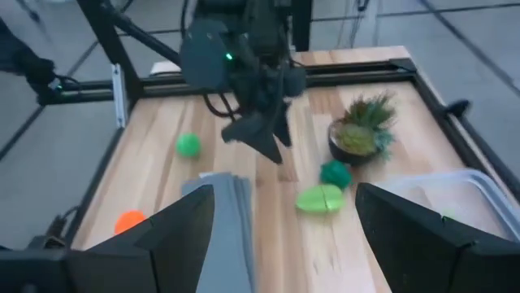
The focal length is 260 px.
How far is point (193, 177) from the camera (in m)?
0.53
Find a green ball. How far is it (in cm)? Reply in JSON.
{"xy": [188, 146], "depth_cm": 54.1}
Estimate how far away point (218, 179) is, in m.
0.49
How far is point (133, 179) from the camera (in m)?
0.54
